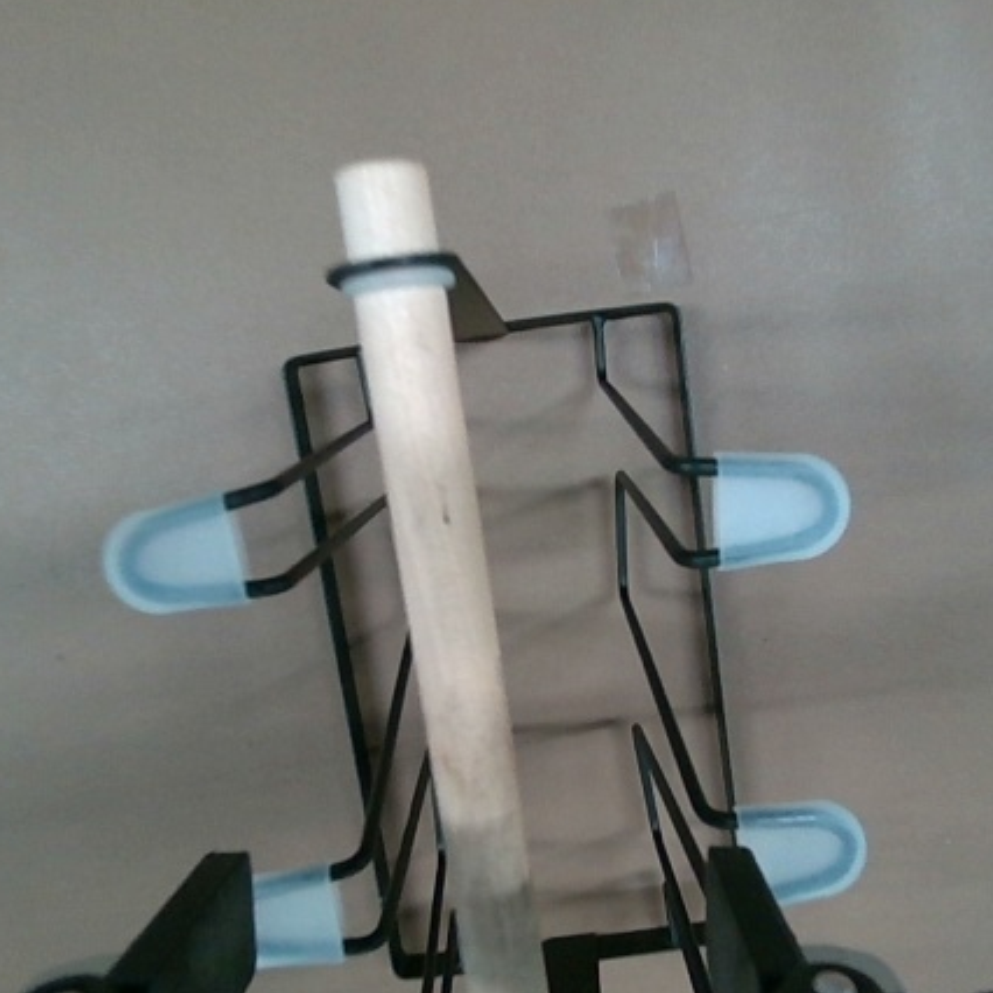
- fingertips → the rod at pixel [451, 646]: 51 mm
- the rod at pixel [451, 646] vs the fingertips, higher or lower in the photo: higher
